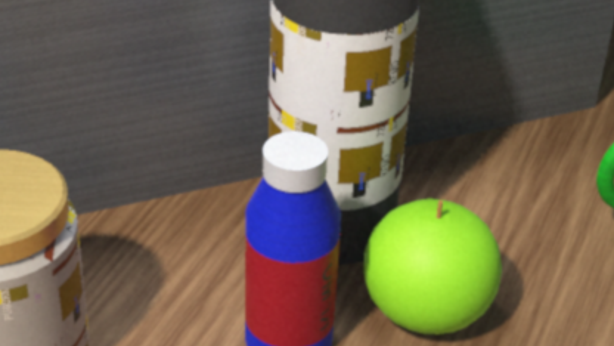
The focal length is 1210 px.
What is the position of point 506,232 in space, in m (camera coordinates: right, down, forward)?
(0.117, 0.035, 0.712)

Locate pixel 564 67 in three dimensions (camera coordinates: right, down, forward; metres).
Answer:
(0.166, -0.068, 0.788)

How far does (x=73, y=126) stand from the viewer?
67.3cm

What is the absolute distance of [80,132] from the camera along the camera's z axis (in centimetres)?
67.7

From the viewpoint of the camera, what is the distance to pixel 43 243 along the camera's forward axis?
21.41 inches

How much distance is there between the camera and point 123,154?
2.286 feet

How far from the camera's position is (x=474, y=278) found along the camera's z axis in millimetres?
606

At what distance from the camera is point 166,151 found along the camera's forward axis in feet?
2.32

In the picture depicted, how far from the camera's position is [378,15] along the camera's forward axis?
0.59m

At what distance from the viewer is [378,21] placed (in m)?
0.59

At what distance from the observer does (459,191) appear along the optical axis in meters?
0.74
